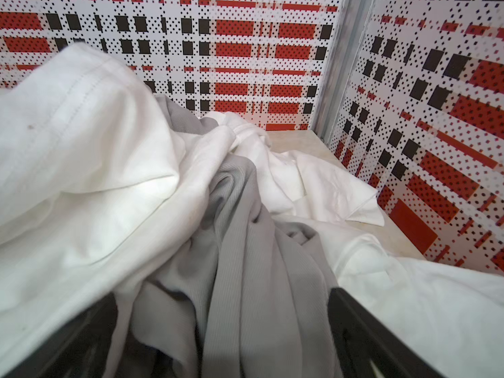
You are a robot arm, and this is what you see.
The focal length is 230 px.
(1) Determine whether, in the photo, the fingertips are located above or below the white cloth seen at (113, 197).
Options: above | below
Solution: below
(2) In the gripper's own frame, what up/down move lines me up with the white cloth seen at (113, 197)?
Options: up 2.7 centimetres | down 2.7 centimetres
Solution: up 2.7 centimetres
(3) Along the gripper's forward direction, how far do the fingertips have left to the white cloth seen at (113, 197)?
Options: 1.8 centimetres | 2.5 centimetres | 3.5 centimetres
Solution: 3.5 centimetres
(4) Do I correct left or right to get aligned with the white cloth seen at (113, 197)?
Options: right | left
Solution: left
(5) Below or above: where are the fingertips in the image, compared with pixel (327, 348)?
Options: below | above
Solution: above
